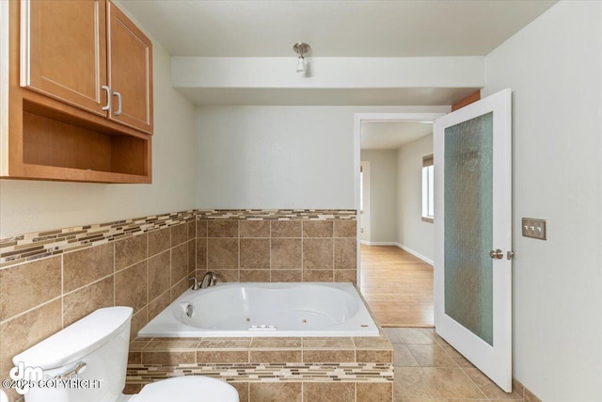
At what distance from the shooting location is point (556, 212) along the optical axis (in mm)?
1790

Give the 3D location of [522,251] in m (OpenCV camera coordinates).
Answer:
(1.45, 0.33, 2.05)

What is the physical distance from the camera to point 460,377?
2.27 m

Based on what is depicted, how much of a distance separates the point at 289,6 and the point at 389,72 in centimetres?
103

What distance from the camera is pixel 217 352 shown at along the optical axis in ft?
5.64

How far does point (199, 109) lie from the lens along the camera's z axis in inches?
117

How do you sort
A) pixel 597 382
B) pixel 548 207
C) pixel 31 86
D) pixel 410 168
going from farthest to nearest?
pixel 410 168
pixel 548 207
pixel 597 382
pixel 31 86

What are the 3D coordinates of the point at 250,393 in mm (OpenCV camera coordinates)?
(-273, 1041, 1704)

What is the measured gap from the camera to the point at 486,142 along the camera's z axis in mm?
2258

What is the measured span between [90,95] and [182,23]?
1.06m

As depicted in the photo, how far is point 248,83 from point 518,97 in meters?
1.91

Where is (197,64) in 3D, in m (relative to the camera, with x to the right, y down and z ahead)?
(-0.81, -1.07, 2.46)

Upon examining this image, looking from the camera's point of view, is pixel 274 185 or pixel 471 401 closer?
pixel 471 401

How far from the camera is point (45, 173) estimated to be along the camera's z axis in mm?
1007

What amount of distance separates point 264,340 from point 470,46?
8.08 feet

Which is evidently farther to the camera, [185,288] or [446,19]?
[185,288]

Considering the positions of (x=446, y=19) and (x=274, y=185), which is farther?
(x=274, y=185)

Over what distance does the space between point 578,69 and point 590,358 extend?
4.87ft

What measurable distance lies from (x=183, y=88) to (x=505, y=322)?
287 cm

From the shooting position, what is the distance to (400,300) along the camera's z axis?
384cm

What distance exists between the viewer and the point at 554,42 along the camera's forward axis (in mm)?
1790

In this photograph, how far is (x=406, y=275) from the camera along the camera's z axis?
5.01 metres

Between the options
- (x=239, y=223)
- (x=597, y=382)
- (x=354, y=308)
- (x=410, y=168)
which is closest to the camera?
(x=597, y=382)
